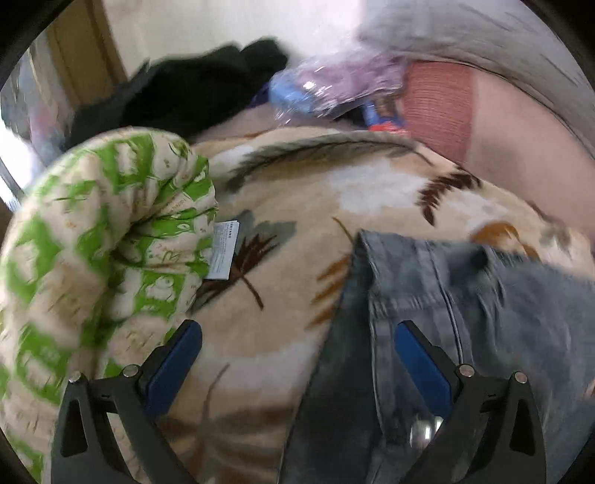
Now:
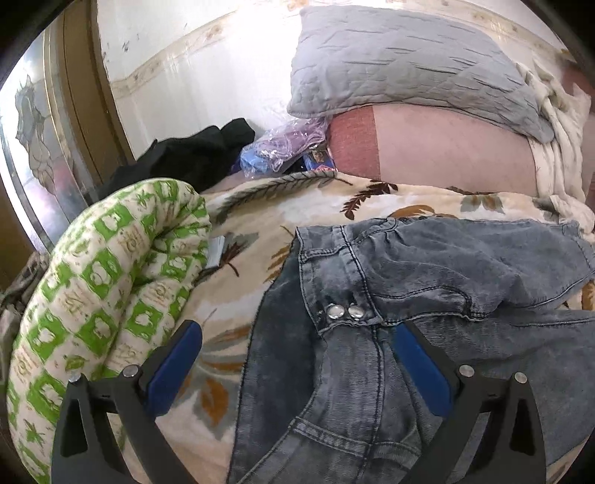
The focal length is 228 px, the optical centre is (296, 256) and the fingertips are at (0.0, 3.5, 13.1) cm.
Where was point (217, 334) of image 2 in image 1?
[233, 412]
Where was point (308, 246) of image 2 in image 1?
[386, 286]
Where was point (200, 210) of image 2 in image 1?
[199, 182]
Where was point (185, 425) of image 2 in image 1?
out of view
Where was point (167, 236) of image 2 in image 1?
[140, 232]
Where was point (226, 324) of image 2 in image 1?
[247, 397]
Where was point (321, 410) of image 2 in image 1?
out of view
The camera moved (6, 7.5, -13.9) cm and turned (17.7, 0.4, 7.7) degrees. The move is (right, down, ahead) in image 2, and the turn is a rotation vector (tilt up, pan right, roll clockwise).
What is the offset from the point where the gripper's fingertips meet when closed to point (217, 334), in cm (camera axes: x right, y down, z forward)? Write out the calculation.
Match in image 1: (233, 412)
Lens distortion: too large to triangulate
Estimated depth ≈ 23.8 cm
Right of the camera ≈ -9.0 cm
Down from the camera ≈ 8.9 cm
From the fingertips = (right, down, depth) - fingertips = (-9.0, 8.9, 23.8) - (0.0, 3.5, 13.1) = (-9.0, 5.4, 10.7) cm
Between the fingers? no
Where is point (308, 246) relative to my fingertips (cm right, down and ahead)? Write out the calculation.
Match in image 1: (386, 286)
Lens distortion: small
With the camera's turn undone = (386, 286) rotated by (-17.7, -0.4, -7.7) degrees = (400, 349)
Shift in y = 349 - 246 = 103 px
Pixels from centre = 349 - 256 = 93 px
Depth = (focal length × move down - pixels from centre × move ahead) / shift = (228 × 7.5 - 93 × (-13.9)) / 103 = (1710 - (-1292.7)) / 103 = 3002.7 / 103 = 29.2 cm
Right of the camera = (x - centre x) × depth / focal length = (308 - 296) × 29.2 / 228 = 1.5 cm
Down from the camera = (y - centre y) × depth / focal length = (246 - 256) × 29.2 / 228 = -1.3 cm
From the fingertips = (right, down, depth) - fingertips = (1.5, -1.3, 29.2) - (0.0, 3.5, 13.1) = (1.5, -4.8, 16.1) cm
Between the fingers? no
